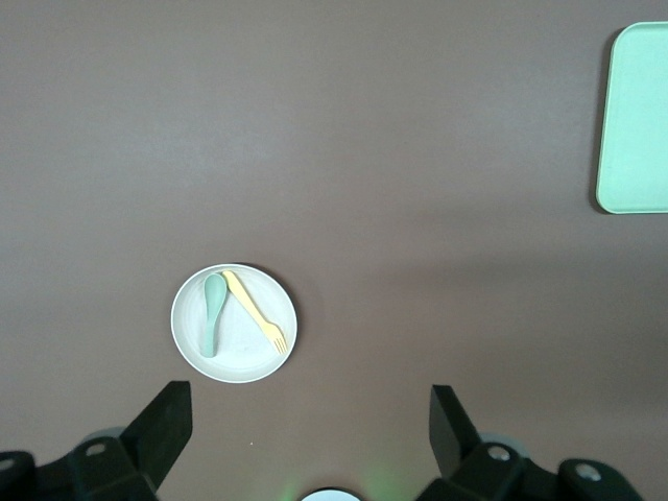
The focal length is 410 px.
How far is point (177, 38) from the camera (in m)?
0.574
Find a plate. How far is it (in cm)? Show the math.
Location: (244, 359)
Edges: (171, 323), (296, 323)
Size in the image = 296 - 171 = 125 px
Actual size ≈ 19.9 cm
Distance = focal length × actual size / size in the image = 410 × 19.9 / 125 = 65.3 cm
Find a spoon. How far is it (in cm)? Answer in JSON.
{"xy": [214, 284], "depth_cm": 62.6}
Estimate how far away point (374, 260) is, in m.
0.637
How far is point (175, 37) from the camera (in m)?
0.574
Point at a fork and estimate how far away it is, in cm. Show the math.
Location: (272, 333)
Edges: (224, 271), (286, 350)
Size in the image = √((286 - 224)² + (350 - 271)²) = 100 px
Actual size ≈ 16.0 cm
Distance = focal length × actual size / size in the image = 410 × 16.0 / 100 = 65.6 cm
